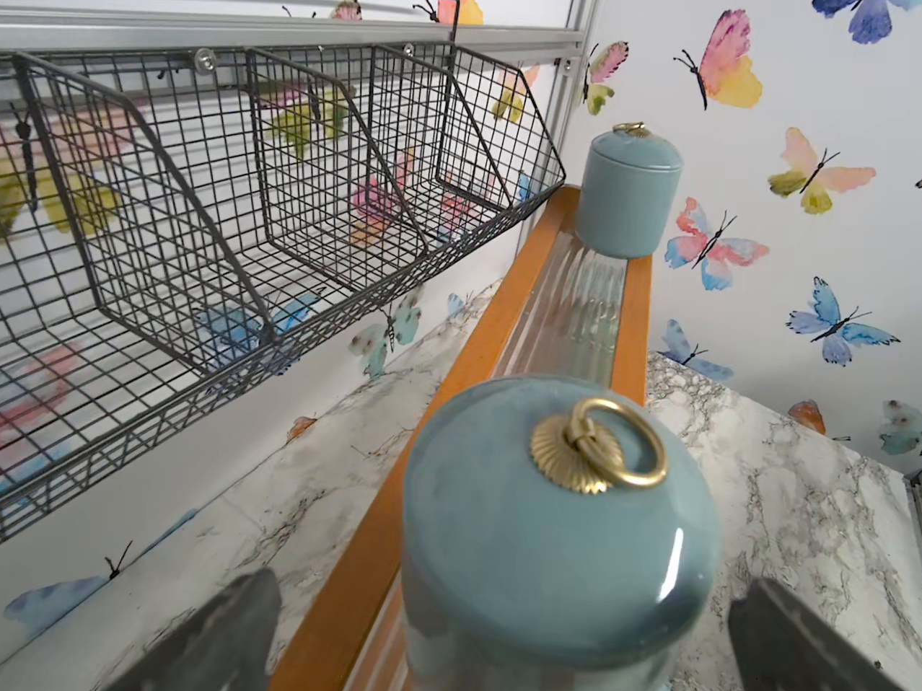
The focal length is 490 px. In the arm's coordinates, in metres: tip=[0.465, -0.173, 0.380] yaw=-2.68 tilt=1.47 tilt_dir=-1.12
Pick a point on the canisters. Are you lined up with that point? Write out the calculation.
Canisters: pixel (558, 554)
Going straight down, the gripper lands at: (499, 602)
Offset right in the image ≈ 0.011 m
Offset up in the image ≈ 0.007 m
Image right, in the arm's axes = (cos(yaw), sin(yaw)) = (cos(-2.68), sin(-2.68)) = (-0.895, -0.445)
Image up, in the arm's axes = (-sin(yaw), cos(yaw)) = (0.445, -0.895)
Move = offset right × image right + offset up × image up = 0.011 × (-0.895, -0.445) + 0.007 × (0.445, -0.895) = (-0.007, -0.011) m
Target = tip + move = (0.465, -0.173) + (-0.007, -0.011) = (0.458, -0.184) m
Distance to move = √((-0.007)² + (-0.011)²) = 0.013 m
Lined up (within 0.02 m)? 0.013 < 0.02, so yes
